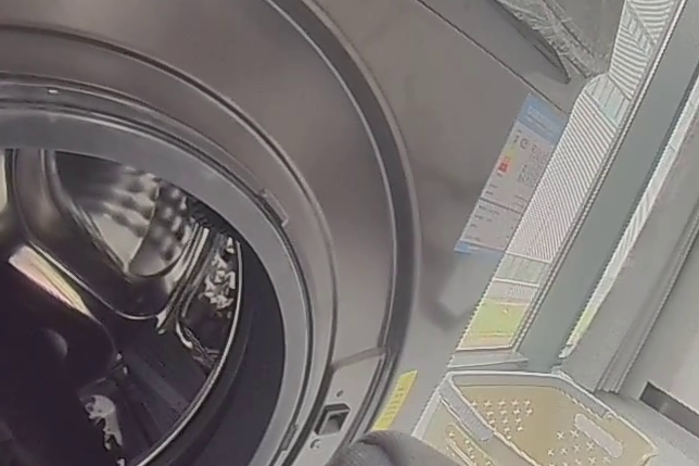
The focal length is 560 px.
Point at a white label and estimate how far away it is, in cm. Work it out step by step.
Position in the image: (513, 179)
Edges: (479, 252), (549, 105)
Apparent span = √((549 − 479)² + (252 − 105)²) = 163 px
True span ≈ 11.1 cm
Depth = focal length × true span / apparent span = 560 × 11.1 / 163 = 38.1 cm
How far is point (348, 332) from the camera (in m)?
0.339
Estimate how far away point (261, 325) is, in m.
0.318
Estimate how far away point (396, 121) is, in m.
0.281
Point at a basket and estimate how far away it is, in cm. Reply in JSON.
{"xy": [572, 451], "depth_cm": 100.4}
